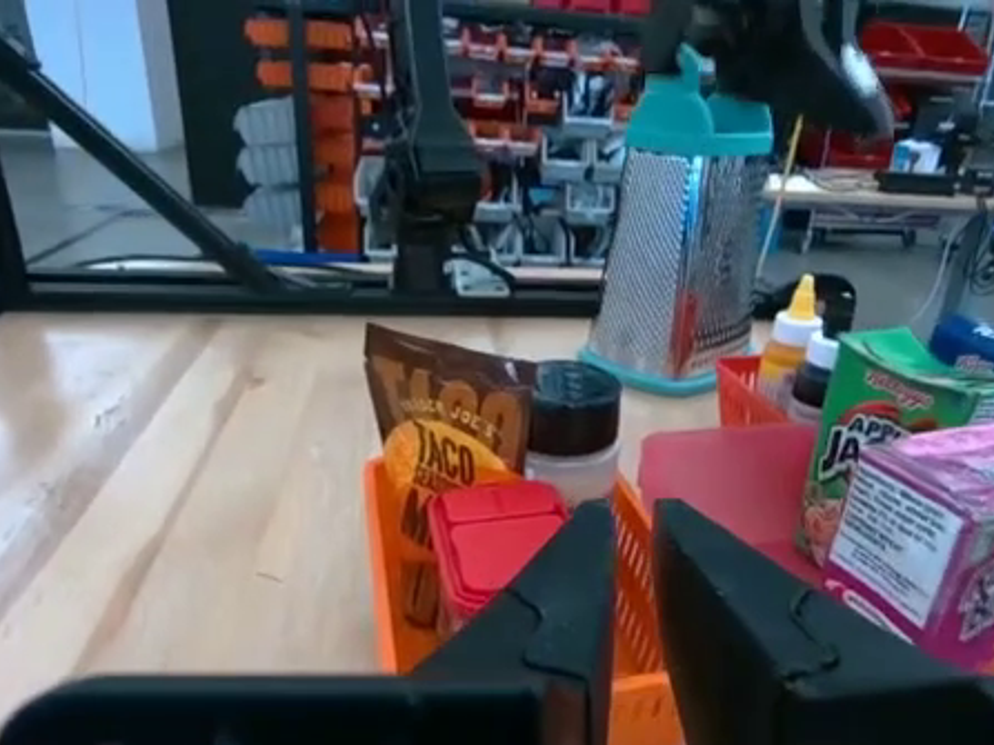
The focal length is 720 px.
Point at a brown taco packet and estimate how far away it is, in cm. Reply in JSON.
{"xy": [450, 392], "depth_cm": 27.6}
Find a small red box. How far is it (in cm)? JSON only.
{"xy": [494, 521], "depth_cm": 24.4}
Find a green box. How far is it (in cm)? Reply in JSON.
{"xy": [899, 396], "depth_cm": 31.5}
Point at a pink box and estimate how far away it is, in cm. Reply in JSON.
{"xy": [972, 510], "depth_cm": 19.6}
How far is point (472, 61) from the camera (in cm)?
212.4
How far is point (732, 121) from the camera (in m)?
0.532
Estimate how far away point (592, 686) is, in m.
0.060
